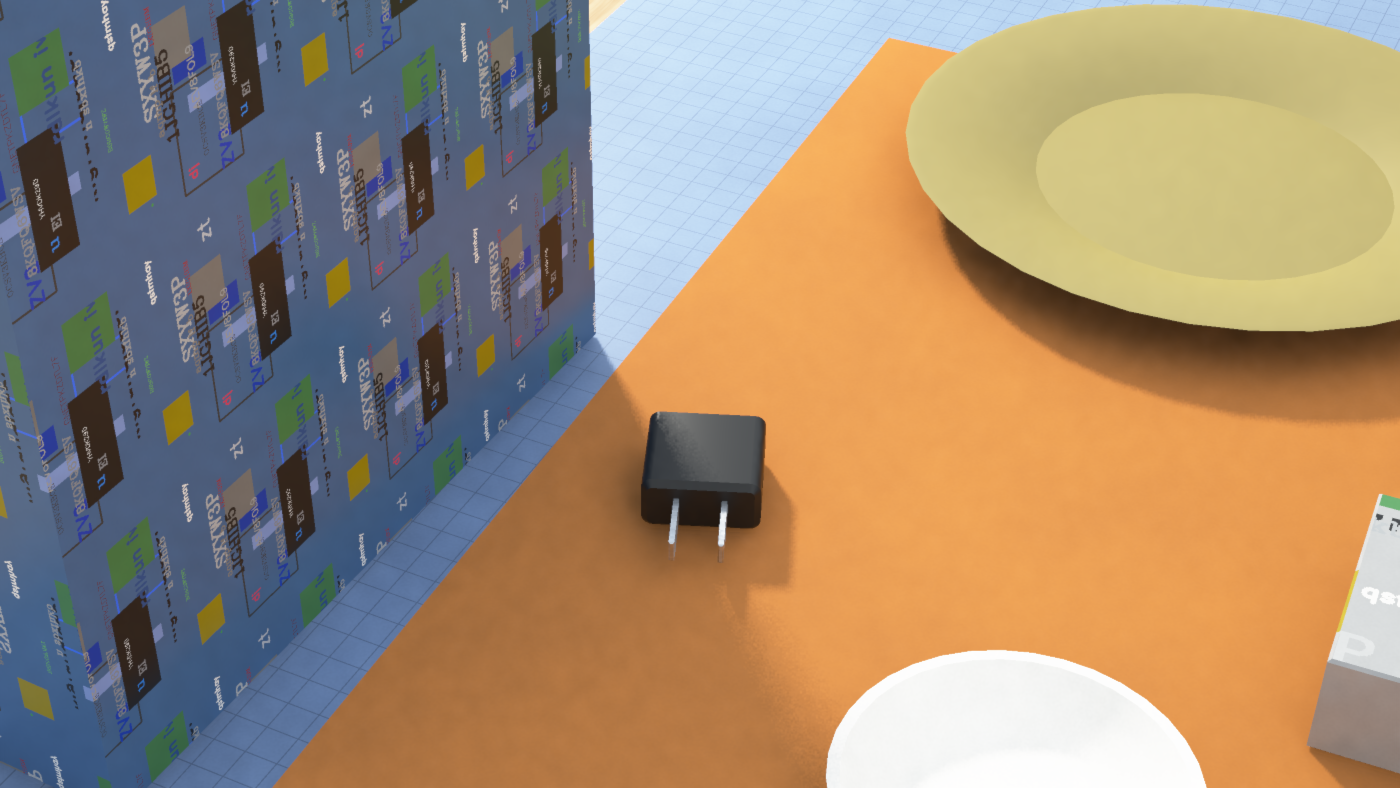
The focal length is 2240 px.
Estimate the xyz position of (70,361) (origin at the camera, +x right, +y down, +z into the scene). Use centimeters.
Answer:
(-12.6, -0.7, 44.8)

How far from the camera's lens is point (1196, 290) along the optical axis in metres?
0.668

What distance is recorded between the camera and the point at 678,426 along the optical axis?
605 mm

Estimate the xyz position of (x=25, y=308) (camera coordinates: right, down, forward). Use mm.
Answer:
(-130, -16, 430)

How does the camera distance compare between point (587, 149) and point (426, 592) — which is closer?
point (426, 592)

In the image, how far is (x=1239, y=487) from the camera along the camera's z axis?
61.1 centimetres

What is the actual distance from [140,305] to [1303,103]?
451 millimetres

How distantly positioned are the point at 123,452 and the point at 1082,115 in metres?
0.399

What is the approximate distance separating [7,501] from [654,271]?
0.887 feet

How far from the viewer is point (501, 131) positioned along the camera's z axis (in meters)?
0.577

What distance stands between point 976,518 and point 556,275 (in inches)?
5.35

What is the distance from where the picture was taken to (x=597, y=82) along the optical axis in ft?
2.580

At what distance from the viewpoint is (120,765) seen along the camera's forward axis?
50.7 centimetres

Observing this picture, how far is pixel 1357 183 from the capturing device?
2.395ft

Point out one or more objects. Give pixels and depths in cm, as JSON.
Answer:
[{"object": "plug", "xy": [703, 472], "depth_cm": 59.0}]

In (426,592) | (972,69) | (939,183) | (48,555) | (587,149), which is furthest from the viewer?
(972,69)

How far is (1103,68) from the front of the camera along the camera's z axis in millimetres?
779

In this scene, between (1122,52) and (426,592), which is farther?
(1122,52)
